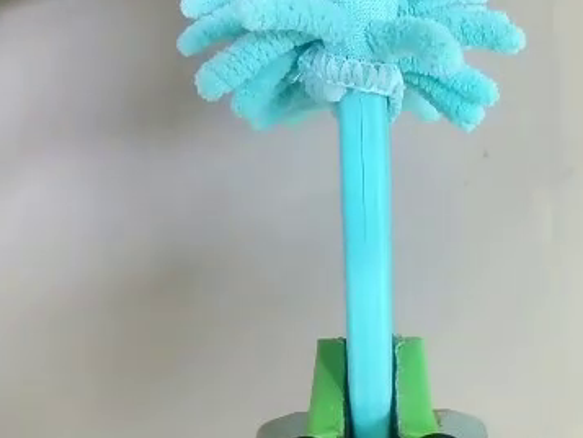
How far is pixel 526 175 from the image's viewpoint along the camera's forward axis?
1.316 ft

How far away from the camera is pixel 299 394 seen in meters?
0.366

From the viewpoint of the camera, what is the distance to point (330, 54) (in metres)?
0.112

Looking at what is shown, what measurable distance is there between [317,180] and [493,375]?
19.9cm

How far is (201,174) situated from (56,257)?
0.314ft

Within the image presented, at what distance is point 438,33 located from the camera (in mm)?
109

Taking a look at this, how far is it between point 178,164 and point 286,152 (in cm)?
6.4

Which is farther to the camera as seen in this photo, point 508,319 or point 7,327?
point 508,319

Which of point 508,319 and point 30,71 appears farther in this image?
point 508,319

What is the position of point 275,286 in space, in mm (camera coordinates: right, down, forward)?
(-10, 41, 355)

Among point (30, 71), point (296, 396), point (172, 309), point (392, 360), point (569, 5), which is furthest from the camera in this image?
point (569, 5)

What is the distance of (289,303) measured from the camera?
0.359 metres

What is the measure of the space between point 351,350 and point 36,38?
0.269 metres

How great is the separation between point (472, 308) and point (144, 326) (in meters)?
0.221

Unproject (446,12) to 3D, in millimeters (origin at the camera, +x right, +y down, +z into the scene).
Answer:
(33, -45, 120)

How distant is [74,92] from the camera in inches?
12.24

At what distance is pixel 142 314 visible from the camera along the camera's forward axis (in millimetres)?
333

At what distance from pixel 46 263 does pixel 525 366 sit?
342 millimetres

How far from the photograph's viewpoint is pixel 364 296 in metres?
0.121

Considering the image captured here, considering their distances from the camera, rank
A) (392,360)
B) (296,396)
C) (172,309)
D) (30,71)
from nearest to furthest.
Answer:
1. (392,360)
2. (30,71)
3. (172,309)
4. (296,396)

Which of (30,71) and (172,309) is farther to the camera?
(172,309)

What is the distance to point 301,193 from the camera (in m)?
0.354

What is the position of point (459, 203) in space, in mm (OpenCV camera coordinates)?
(112, -11, 387)
